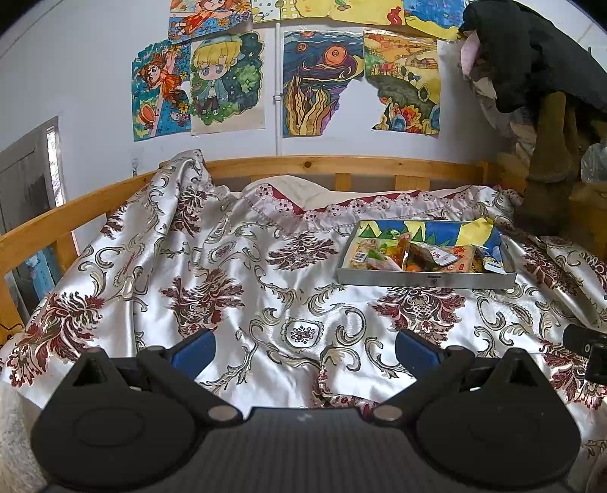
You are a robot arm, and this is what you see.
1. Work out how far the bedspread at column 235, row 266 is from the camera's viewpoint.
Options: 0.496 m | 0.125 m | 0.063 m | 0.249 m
0.496 m
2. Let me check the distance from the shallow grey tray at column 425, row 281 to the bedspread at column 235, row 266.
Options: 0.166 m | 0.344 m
0.344 m
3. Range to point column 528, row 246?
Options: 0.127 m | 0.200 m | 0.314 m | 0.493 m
0.493 m
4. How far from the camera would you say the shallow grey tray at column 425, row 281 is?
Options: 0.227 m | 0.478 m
0.478 m
